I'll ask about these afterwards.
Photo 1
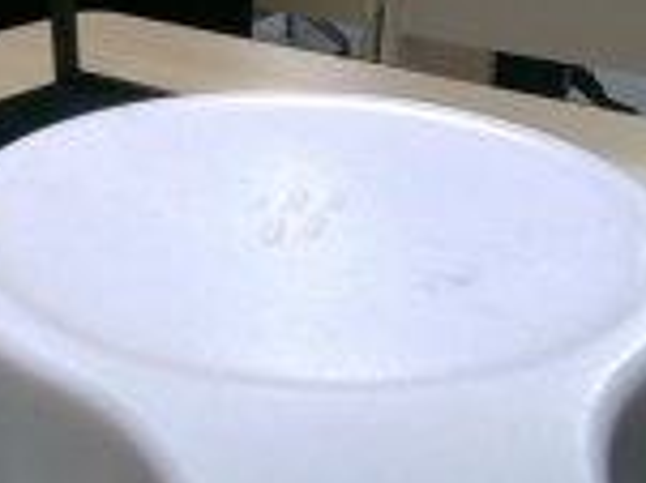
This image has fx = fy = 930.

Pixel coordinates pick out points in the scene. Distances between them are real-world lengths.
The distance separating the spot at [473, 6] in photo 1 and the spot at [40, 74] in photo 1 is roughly 921 mm.
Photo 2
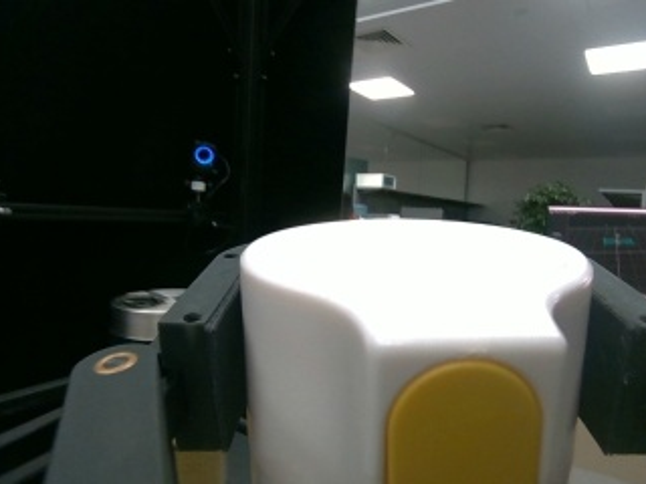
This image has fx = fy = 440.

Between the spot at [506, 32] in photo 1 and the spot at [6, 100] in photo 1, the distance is 977 mm.
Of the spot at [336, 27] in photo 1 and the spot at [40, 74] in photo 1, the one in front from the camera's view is the spot at [40, 74] in photo 1.
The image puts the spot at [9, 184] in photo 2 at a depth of 995 mm.
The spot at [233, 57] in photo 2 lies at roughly 1327 mm from the camera.
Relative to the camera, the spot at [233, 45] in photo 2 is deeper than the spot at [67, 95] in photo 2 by 236 mm.
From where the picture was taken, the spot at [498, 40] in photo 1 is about 1183 mm away.
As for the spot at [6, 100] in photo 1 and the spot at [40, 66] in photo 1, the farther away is the spot at [40, 66] in photo 1.
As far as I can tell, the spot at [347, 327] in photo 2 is 60 mm from the camera.
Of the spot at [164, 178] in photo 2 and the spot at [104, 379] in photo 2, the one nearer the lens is the spot at [104, 379] in photo 2.
